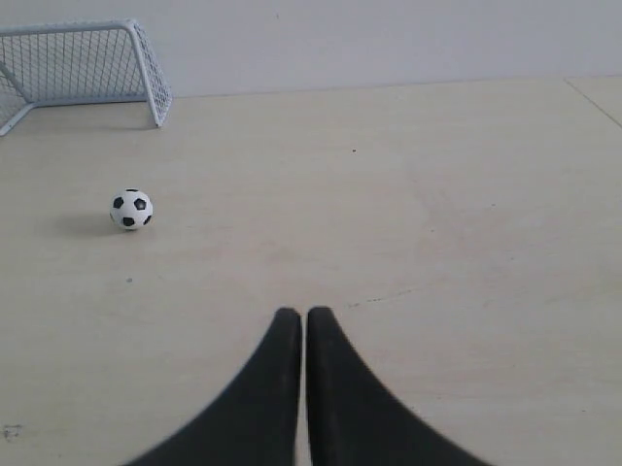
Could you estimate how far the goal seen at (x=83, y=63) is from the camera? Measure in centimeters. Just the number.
62.3
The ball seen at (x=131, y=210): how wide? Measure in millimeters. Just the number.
34
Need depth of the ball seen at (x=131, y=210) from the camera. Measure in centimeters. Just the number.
41.1
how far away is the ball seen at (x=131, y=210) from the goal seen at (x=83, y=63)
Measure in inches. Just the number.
12.5
